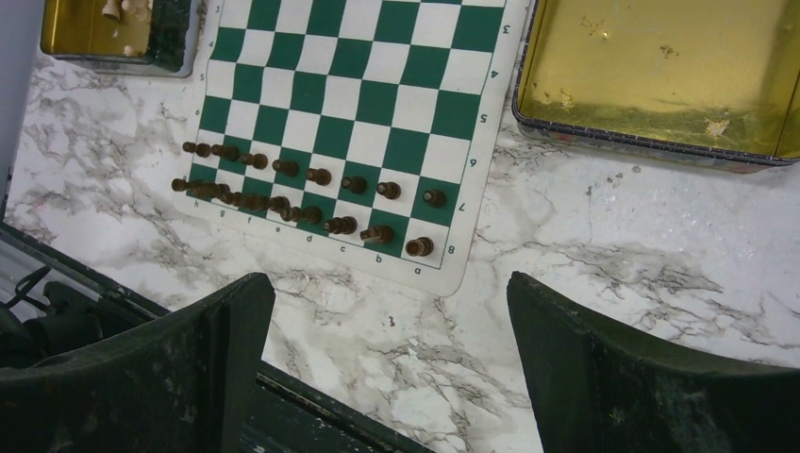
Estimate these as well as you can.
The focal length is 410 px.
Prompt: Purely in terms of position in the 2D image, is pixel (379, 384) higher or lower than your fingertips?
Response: lower

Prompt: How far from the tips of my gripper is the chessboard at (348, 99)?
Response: 27.2 cm

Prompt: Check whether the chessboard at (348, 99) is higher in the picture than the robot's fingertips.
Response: yes

